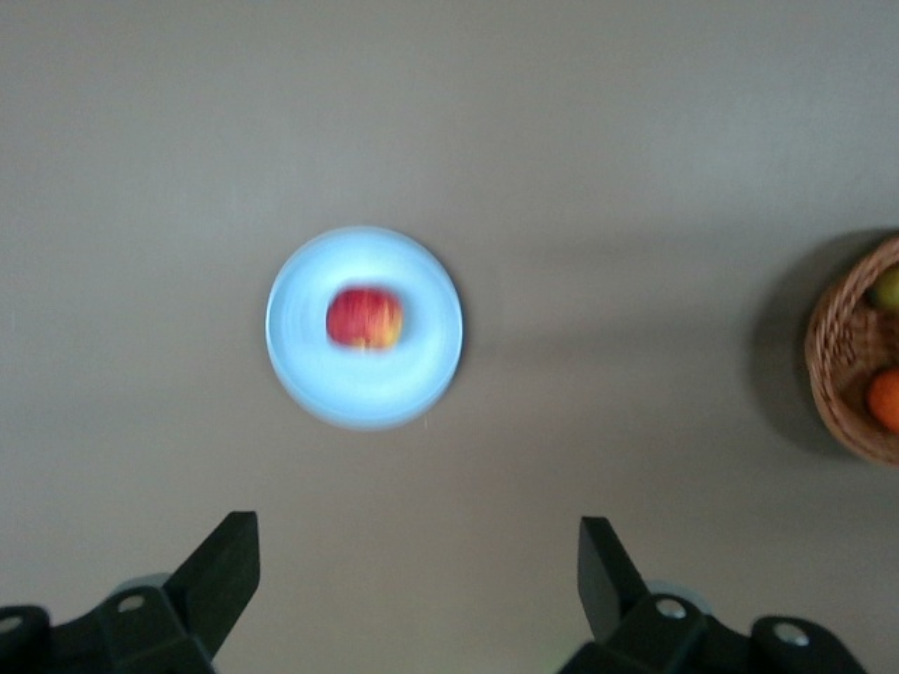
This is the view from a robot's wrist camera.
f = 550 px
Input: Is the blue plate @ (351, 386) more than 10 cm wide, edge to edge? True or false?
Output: true
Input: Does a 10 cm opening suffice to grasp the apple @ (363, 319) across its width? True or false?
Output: true
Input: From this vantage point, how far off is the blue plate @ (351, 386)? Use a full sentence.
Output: The blue plate @ (351, 386) sits 57.7 cm from the camera.
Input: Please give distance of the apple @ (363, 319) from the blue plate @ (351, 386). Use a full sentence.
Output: The blue plate @ (351, 386) lies at a distance from the apple @ (363, 319) of about 11.5 cm.
